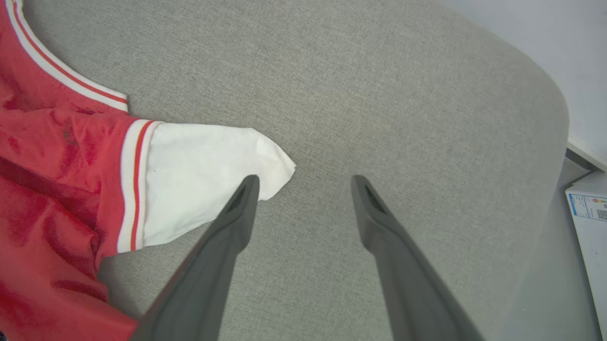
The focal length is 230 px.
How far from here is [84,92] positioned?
189mm

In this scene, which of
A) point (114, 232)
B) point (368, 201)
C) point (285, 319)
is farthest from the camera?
point (285, 319)

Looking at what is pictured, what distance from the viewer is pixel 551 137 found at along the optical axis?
0.842ft

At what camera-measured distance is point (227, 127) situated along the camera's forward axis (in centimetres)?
19.3

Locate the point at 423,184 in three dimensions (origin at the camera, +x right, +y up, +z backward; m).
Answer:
(0.118, -0.016, -0.225)

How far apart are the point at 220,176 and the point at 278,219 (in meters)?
0.062

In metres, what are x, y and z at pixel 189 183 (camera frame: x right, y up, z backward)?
(-0.089, -0.013, -0.183)

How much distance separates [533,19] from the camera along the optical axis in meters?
0.349

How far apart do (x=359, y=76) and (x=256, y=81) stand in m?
0.096

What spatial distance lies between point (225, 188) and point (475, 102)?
263 millimetres

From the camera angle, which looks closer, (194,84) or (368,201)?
(368,201)

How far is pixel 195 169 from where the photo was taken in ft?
0.602

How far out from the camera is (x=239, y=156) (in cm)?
19.2

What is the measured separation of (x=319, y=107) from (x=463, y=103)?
152mm

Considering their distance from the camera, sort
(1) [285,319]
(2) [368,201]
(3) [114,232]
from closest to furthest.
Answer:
(2) [368,201]
(3) [114,232]
(1) [285,319]

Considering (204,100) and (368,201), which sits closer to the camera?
(368,201)

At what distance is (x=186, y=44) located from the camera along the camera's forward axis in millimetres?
201

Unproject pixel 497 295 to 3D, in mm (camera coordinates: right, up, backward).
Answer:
(209, -137, -237)

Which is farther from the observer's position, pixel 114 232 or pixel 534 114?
pixel 534 114

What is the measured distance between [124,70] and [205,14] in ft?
0.283

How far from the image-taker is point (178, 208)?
18.3 centimetres

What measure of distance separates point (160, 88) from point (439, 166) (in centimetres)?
26.8

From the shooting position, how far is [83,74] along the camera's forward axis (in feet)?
0.628
